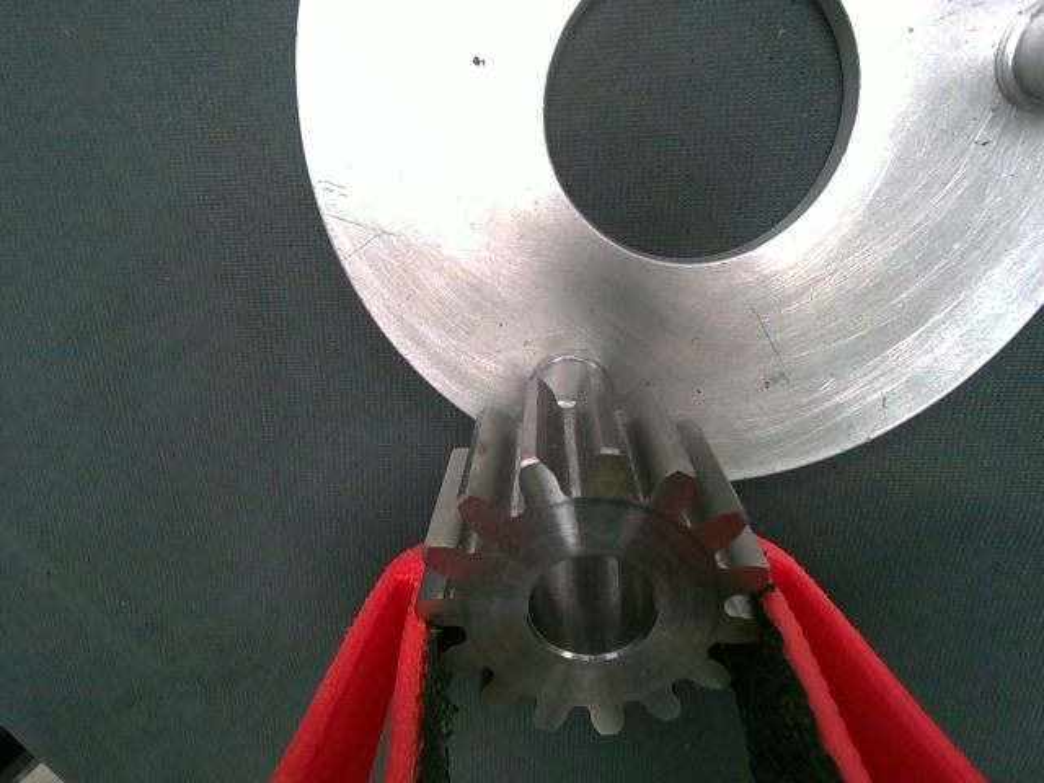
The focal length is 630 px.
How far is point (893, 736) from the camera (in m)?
0.063
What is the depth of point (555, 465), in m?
0.074
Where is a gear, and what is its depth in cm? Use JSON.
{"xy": [592, 553], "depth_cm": 7.2}
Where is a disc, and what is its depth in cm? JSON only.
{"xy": [806, 341], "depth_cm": 11.2}
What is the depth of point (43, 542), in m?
0.152
